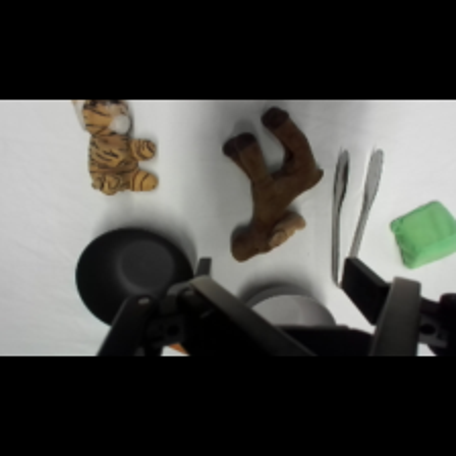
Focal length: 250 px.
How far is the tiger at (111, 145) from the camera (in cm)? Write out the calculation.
Real size ≈ 7.5 cm
Endpoints: (89, 151), (146, 138)
Size in the image = √((146 - 89)² + (151 - 138)²) = 58 px
Depth = focal length × real size / size in the image = 250 × 7.5 / 58 = 32.3 cm
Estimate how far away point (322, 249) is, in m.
0.431
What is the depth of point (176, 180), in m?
0.387
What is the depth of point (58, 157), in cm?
36.9
